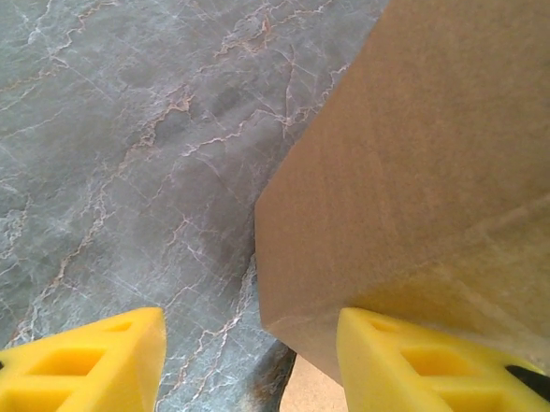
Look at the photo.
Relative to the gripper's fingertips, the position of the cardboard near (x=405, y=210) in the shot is higher.
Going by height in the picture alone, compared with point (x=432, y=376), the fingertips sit higher.
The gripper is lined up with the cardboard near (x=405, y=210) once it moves 2.9 centimetres to the right and 3.8 centimetres up.
